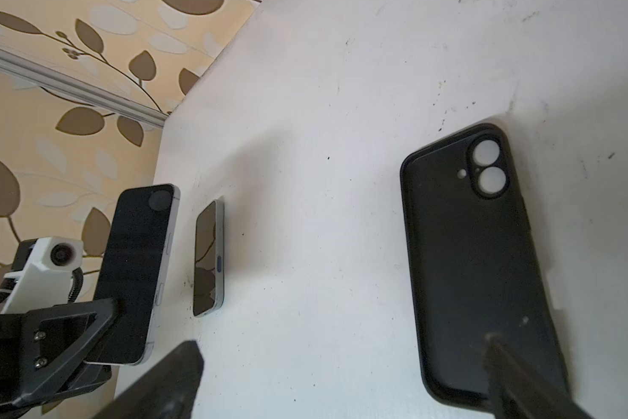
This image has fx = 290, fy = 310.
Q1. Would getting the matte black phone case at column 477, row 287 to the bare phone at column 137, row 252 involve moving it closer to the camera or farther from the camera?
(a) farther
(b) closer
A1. (a)

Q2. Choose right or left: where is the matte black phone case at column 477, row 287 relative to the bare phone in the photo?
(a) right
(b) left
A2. (a)

